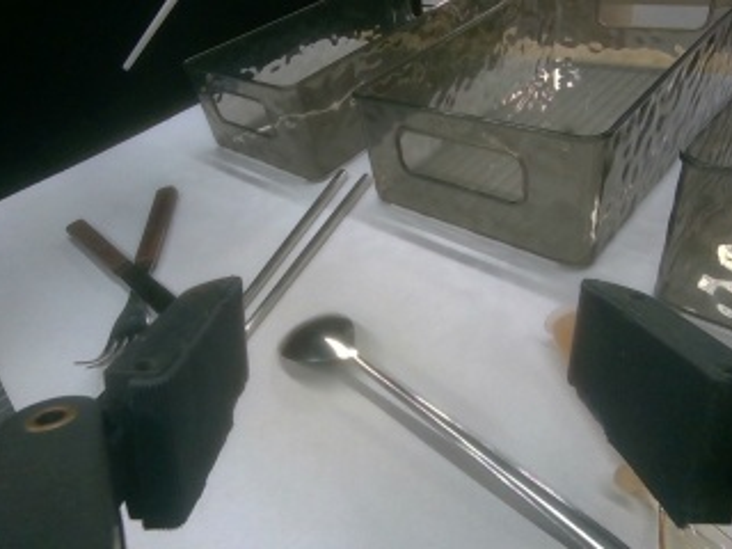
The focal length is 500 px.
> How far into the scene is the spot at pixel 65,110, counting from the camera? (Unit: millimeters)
1014 millimeters
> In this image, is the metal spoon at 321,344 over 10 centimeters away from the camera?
Yes
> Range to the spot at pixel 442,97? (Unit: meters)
0.360 meters
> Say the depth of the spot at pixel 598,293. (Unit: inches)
3.5 inches
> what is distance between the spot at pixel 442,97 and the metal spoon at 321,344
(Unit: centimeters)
21.5 centimeters
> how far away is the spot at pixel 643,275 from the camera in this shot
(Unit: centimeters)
24.9 centimeters
